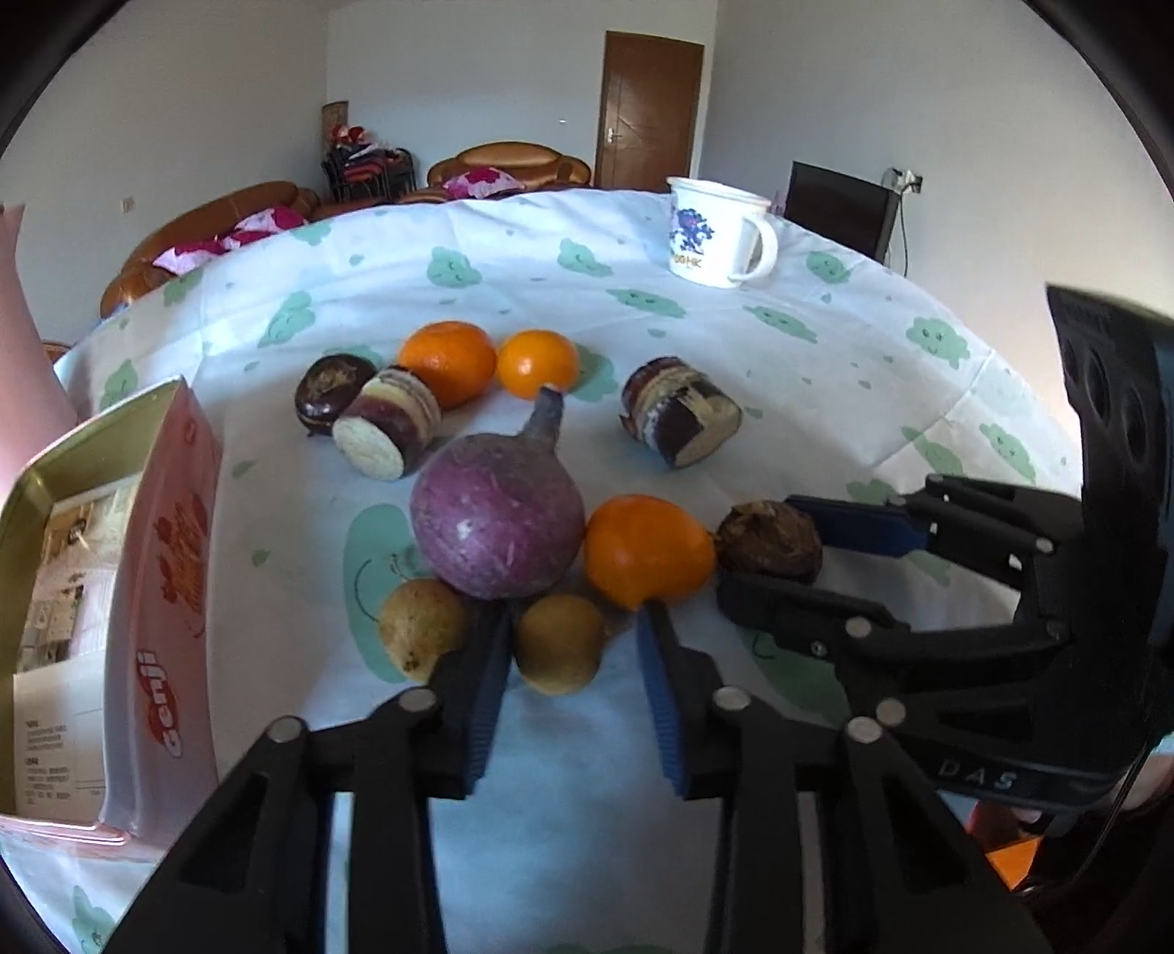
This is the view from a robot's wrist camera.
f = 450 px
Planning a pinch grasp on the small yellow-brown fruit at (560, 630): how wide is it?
2.2 cm.
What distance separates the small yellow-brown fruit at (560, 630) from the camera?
10.7 cm.
